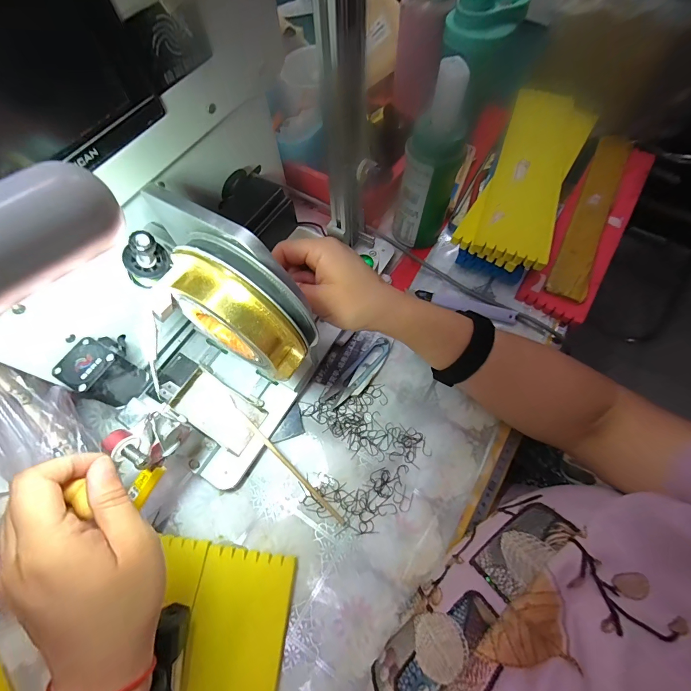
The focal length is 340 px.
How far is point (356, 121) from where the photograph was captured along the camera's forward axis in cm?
30.0

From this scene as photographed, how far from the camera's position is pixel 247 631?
0.281 m

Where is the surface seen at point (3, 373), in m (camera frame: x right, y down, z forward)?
(-0.274, 0.022, 0.271)

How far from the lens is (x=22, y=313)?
25.5cm

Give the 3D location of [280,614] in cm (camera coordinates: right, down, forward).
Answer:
(-5.6, 23.0, 28.9)

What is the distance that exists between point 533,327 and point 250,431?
34.3cm

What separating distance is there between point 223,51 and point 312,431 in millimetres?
338

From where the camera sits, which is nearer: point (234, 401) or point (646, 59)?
point (234, 401)

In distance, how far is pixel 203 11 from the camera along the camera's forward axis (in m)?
0.233

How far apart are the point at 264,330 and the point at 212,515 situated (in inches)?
8.55

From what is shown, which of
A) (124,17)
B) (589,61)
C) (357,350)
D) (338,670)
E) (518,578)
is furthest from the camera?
(589,61)

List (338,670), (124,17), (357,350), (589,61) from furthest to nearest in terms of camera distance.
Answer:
(589,61), (357,350), (338,670), (124,17)

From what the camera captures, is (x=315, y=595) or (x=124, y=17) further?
(x=315, y=595)

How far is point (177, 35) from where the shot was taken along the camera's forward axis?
225 millimetres

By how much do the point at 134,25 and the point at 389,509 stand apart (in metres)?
0.410

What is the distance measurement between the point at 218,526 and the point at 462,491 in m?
0.239

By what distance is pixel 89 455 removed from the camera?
0.686 feet

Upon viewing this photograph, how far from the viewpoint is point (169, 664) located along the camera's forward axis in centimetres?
23.5

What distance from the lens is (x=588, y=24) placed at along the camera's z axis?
435 mm

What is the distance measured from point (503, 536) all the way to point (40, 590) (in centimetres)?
29.4

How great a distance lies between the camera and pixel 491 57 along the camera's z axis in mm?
439

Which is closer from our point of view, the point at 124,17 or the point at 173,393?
the point at 124,17

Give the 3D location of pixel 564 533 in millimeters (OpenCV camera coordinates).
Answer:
(157, 135, 243)
